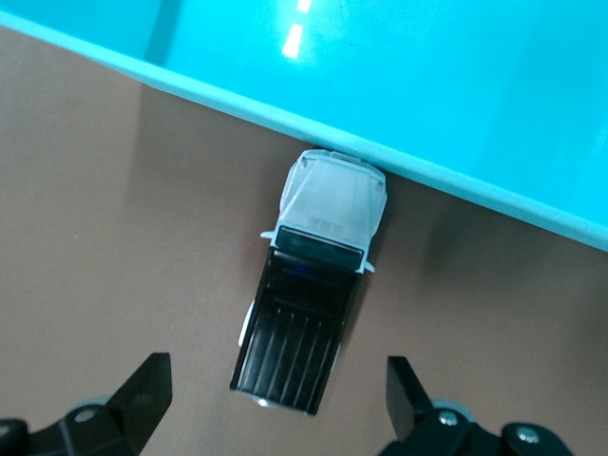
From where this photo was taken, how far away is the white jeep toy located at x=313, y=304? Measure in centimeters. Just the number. 17
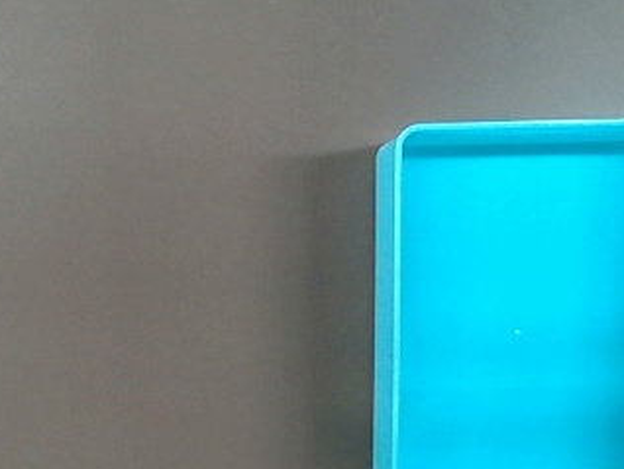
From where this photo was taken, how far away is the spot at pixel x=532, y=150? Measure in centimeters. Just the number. 60
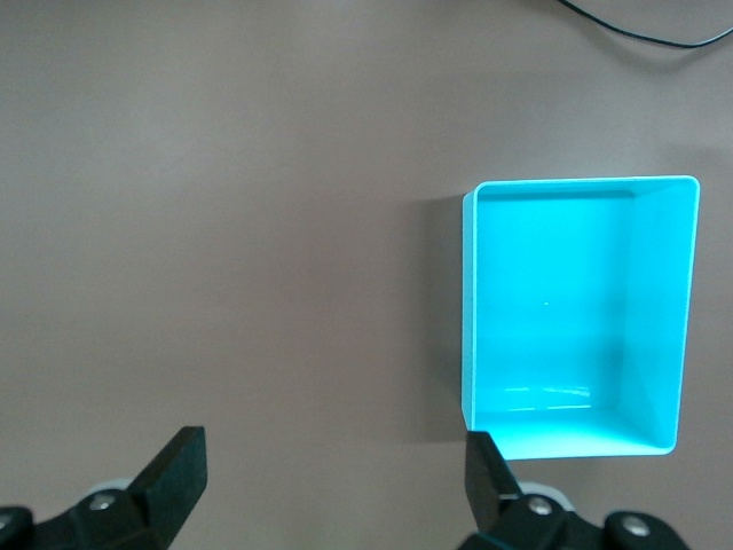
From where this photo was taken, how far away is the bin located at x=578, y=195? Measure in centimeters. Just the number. 56
